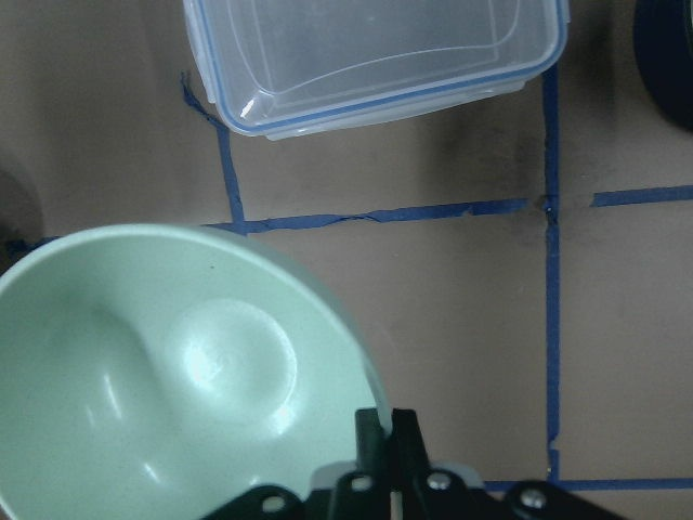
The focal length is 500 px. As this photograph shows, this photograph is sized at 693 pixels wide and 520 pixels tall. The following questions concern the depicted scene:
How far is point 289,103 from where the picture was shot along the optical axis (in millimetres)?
364

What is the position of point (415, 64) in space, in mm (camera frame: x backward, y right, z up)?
(-348, 43, 133)

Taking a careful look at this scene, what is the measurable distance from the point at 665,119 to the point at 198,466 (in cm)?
35.7

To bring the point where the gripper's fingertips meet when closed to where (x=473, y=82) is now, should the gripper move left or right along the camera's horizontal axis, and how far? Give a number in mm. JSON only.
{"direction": "right", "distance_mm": 58}

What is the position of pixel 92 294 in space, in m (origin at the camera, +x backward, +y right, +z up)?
(-0.171, -0.089, -0.013)

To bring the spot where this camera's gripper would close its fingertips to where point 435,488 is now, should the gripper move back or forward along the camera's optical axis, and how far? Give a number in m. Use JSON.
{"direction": "back", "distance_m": 0.049}

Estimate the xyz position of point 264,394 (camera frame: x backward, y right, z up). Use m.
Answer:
(-0.204, -0.036, -0.056)

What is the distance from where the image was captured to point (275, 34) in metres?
0.353

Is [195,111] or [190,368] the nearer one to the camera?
[190,368]

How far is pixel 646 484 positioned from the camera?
41.0 cm

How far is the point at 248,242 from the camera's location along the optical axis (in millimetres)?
155

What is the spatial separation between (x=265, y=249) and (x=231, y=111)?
0.183 m

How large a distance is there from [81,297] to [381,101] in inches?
7.56

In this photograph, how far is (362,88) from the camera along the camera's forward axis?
0.356 metres

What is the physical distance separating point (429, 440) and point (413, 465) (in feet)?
1.049

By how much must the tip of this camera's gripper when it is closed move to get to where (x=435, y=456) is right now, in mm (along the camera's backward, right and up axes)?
(-265, 59, -110)

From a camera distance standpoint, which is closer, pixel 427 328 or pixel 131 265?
pixel 131 265

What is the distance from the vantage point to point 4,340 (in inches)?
6.05

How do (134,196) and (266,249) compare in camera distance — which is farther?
(134,196)

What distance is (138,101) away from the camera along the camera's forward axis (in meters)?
0.381

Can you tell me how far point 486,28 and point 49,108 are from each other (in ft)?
1.097

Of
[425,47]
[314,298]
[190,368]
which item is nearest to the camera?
[314,298]

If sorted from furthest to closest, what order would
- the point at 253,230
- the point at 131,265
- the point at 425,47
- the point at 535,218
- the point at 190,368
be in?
the point at 253,230 → the point at 535,218 → the point at 425,47 → the point at 190,368 → the point at 131,265

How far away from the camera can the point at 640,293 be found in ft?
1.217

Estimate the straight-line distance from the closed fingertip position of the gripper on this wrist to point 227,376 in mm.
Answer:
77

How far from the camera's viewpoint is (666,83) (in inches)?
12.45

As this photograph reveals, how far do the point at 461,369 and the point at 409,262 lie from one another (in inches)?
3.87
